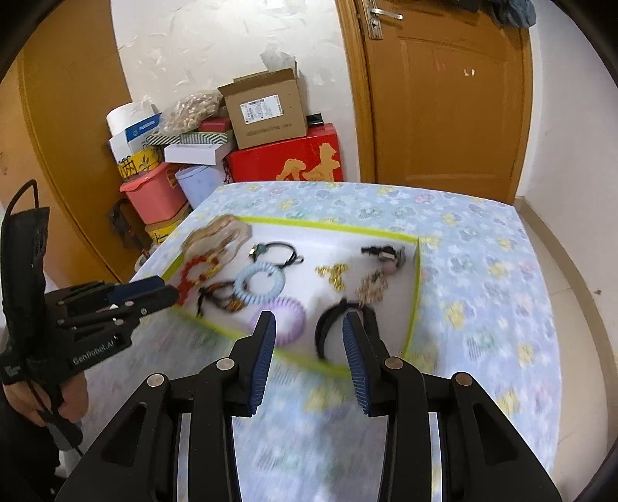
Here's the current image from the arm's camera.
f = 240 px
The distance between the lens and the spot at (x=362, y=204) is 34cm.
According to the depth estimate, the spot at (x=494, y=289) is 20cm from the camera.
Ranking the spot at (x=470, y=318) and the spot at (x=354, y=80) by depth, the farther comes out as the spot at (x=354, y=80).
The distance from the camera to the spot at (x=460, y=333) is 18cm.
